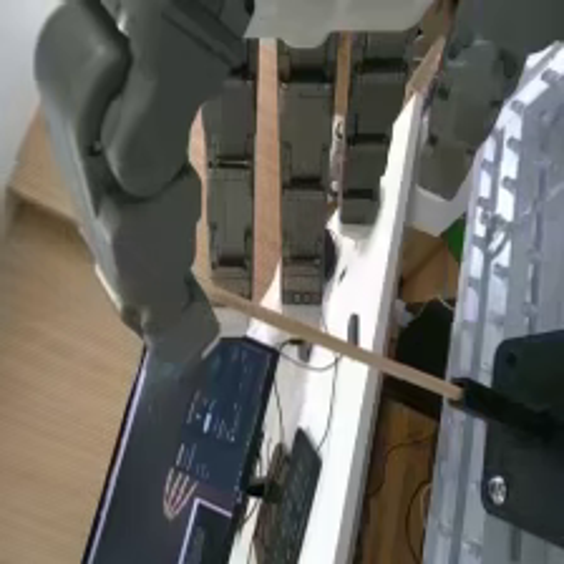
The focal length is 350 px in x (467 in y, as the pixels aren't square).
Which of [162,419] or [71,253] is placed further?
[71,253]

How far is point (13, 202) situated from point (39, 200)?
0.287 m

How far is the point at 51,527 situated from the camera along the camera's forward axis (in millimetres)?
2186

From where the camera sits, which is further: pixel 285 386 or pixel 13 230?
pixel 13 230

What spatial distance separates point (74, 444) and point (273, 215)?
1.800 meters

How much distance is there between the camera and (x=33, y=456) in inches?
87.34

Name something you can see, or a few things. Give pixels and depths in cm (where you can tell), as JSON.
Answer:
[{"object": "black plate", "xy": [537, 472], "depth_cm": 15.8}, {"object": "black holder", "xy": [509, 409], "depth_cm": 15.9}, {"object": "chopstick", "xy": [338, 346]}]

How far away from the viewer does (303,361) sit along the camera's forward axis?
92.3 cm

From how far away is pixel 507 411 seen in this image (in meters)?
0.159

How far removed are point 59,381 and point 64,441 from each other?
0.301 m

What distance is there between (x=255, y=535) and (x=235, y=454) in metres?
0.181

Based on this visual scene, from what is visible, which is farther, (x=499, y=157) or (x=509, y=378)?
(x=499, y=157)

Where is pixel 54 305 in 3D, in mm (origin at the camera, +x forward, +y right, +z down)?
(2359, -1596, 131)

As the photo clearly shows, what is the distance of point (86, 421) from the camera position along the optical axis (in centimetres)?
229.9

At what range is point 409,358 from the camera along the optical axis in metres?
0.912

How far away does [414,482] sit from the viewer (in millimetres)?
1481

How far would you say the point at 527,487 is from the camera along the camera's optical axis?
159mm

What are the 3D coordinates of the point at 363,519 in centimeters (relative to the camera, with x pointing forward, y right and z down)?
(181.1, 41.3, 95.3)
